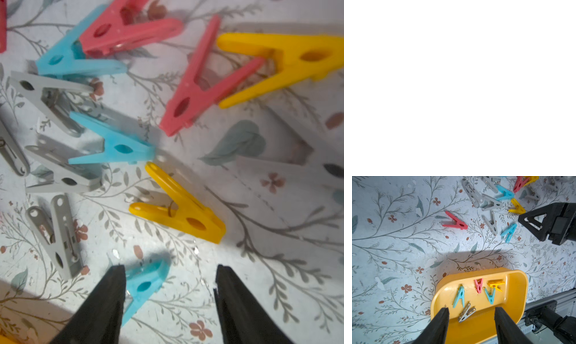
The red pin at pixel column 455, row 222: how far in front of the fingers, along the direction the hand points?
Around 165 millimetres to go.

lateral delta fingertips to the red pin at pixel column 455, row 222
Best guess: 42 millimetres to the left.

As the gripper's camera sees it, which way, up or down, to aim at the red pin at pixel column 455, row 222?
Nudge it up.

